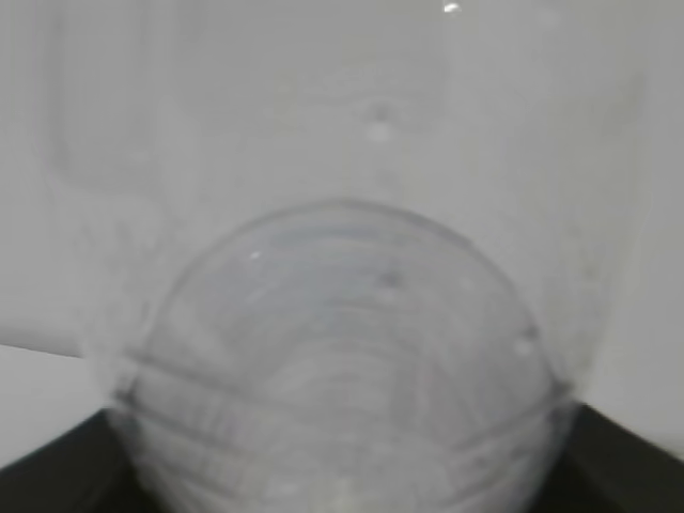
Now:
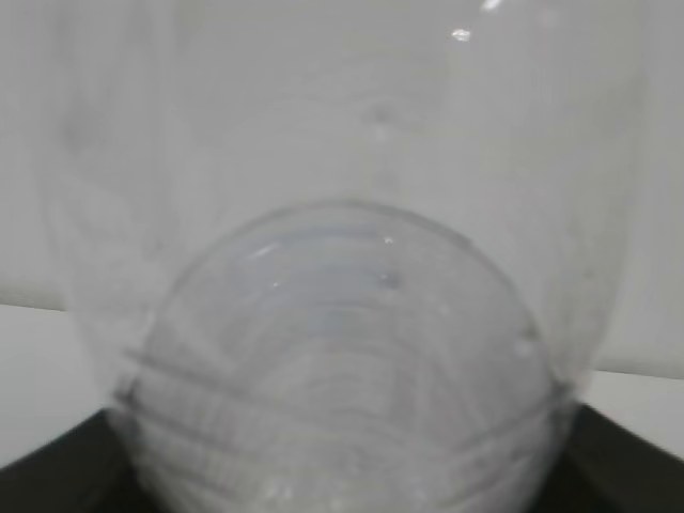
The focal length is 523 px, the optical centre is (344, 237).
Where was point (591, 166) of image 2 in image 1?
[645, 243]
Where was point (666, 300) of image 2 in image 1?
out of view
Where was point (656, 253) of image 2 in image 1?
out of view
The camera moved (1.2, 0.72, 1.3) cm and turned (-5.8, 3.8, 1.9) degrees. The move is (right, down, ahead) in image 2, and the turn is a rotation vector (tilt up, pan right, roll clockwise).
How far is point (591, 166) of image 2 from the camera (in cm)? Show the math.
Same point in image 1: (645, 243)
Lens distortion: small
Without the rotation = (645, 243) rotated by (5.8, -3.8, -1.9) degrees = (601, 181)
Parallax in y = 181 - 166 = 15 px
Pixels from centre = 181 - 237 = -56 px
Depth = (focal length * move down - pixels from centre * move ahead) / parallax = (523 * 0.72 - (-56) * 1.3) / 15 = (376.56 - (-72.8)) / 15 = 449.36 / 15 = 30.0 cm
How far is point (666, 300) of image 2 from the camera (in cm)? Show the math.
Same point in image 1: out of view, so can't triangulate
Depth ~ 35.4 cm
